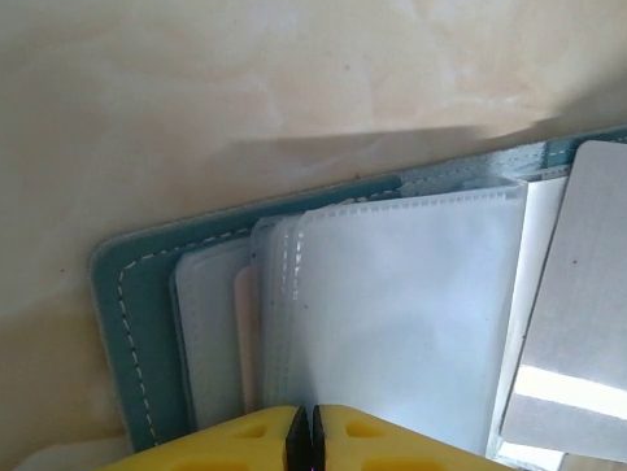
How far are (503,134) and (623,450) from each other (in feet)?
0.32

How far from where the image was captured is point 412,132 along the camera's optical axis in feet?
0.33

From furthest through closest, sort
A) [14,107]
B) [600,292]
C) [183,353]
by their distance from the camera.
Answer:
[600,292]
[183,353]
[14,107]

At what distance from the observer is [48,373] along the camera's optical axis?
76mm

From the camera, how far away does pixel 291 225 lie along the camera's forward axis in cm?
8.3

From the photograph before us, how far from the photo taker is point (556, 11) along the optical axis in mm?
113

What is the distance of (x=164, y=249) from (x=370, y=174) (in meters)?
0.04

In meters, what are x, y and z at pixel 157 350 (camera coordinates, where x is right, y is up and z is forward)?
(-0.025, -0.019, 0.082)

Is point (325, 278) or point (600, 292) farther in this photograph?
point (600, 292)

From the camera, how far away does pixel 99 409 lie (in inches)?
3.23

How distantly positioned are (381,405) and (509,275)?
41 millimetres

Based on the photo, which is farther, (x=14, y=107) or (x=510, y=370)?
(x=510, y=370)

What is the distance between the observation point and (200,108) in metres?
0.08

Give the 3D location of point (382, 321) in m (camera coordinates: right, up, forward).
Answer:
(0.013, -0.016, 0.098)

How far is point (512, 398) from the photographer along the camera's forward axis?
5.45 inches

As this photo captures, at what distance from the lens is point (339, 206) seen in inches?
3.48

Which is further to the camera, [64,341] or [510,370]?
[510,370]

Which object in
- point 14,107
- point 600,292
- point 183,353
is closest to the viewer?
point 14,107

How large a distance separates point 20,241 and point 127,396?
0.100ft

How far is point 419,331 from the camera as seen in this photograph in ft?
0.34

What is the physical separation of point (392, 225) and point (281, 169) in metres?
0.02

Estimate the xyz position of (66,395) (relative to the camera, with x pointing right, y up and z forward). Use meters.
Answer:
(-0.039, -0.025, 0.078)
